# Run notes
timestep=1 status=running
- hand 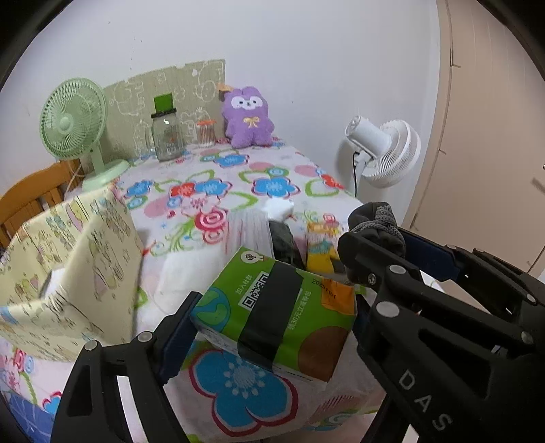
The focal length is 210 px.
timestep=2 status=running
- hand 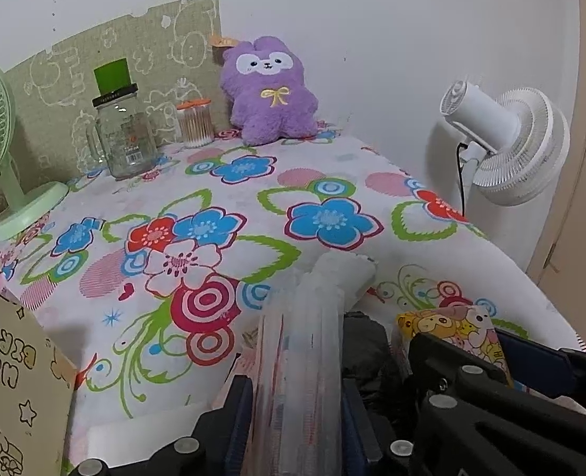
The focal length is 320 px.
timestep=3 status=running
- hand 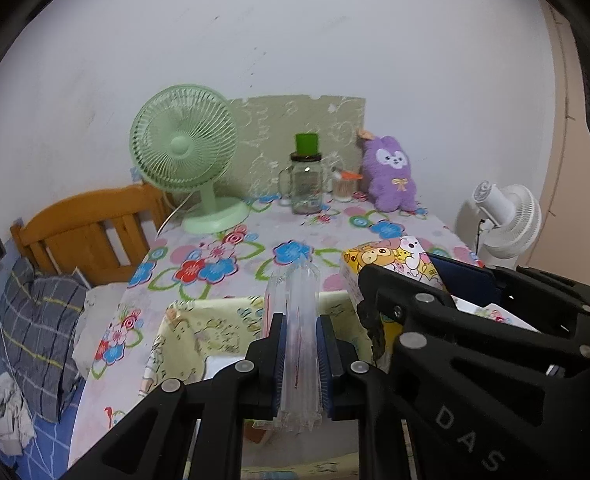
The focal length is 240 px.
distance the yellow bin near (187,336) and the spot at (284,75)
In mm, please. Approximately 612 millimetres.
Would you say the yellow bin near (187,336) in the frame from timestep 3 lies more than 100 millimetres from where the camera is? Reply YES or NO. YES.
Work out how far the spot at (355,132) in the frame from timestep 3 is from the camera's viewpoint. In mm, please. The depth is 617 millimetres.
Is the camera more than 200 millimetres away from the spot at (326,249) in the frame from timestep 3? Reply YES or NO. YES.
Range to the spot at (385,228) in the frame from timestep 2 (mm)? The depth is 265 millimetres.
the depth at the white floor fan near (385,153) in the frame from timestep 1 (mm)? Somewhere near 619 millimetres.
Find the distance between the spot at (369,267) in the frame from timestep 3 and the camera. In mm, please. Depth: 111 millimetres.
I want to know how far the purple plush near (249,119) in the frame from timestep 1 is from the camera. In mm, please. It's about 506 millimetres away.
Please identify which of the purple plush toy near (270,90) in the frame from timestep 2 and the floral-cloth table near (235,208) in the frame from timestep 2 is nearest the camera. The floral-cloth table.
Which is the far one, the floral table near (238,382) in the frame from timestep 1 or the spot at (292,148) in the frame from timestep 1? The spot at (292,148) in the frame from timestep 1 sits farther back.
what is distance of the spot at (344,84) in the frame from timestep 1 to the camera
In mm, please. Its depth is about 613 millimetres.
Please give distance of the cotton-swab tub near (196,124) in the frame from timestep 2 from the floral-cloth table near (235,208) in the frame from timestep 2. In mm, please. Roughly 274 millimetres.
